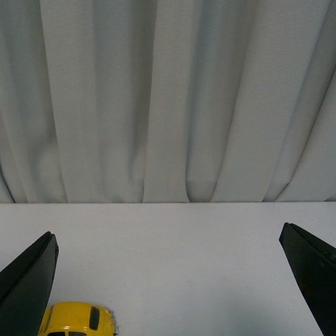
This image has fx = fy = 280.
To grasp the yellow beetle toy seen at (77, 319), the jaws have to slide left.
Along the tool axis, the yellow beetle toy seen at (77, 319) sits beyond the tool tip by 0.11 m.
